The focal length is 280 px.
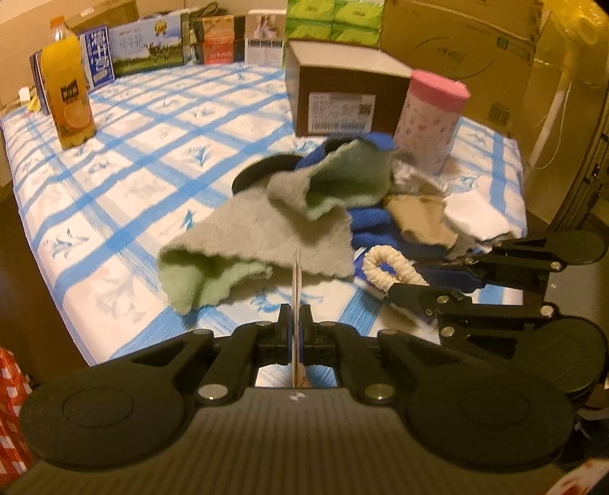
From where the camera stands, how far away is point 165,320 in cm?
20.8

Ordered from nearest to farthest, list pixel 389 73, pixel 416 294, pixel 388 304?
pixel 416 294, pixel 388 304, pixel 389 73

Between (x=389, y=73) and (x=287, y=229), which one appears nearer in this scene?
(x=287, y=229)

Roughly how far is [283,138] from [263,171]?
0.576 feet

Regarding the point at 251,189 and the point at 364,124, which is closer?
the point at 251,189

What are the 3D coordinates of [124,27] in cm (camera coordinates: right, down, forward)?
(-58.5, -72.9, 62.0)

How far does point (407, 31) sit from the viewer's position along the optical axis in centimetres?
53.3

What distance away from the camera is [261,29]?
671 mm

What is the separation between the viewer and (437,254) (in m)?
0.238

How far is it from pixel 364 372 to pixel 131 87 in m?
0.904

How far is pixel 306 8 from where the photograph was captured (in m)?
0.585

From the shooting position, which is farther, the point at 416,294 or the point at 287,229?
the point at 287,229

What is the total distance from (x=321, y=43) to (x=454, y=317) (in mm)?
698

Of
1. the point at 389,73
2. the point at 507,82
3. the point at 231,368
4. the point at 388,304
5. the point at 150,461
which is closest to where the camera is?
the point at 150,461

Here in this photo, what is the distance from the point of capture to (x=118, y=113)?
50.4cm

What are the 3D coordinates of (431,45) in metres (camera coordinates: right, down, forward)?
(0.335, -0.486, 0.521)

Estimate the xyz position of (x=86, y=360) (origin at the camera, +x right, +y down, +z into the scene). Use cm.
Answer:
(-17.8, 10.1, 17.7)

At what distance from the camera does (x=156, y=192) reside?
31.7 centimetres

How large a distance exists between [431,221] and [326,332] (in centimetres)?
17.8

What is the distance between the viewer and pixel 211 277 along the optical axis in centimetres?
22.2

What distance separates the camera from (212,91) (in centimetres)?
57.2

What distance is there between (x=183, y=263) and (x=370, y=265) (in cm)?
14.4

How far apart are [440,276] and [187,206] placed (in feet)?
0.860
